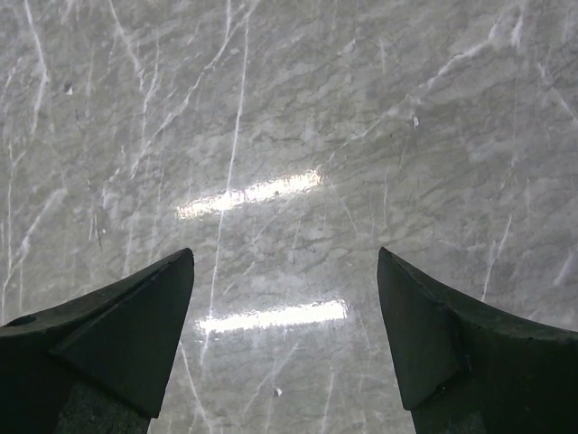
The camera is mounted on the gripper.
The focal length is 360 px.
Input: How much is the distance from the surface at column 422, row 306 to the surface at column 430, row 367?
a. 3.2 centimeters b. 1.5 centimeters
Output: b. 1.5 centimeters
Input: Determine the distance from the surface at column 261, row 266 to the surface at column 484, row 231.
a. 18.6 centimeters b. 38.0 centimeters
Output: a. 18.6 centimeters
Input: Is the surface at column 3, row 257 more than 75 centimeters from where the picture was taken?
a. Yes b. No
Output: b. No
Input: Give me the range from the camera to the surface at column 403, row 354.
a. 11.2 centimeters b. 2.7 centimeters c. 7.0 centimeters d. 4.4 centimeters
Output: a. 11.2 centimeters
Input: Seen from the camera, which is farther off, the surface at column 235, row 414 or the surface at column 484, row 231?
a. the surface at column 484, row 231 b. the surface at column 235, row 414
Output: b. the surface at column 235, row 414
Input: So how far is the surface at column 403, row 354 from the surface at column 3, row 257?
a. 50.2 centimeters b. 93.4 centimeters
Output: a. 50.2 centimeters
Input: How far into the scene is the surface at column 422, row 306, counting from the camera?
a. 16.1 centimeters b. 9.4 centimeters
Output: b. 9.4 centimeters
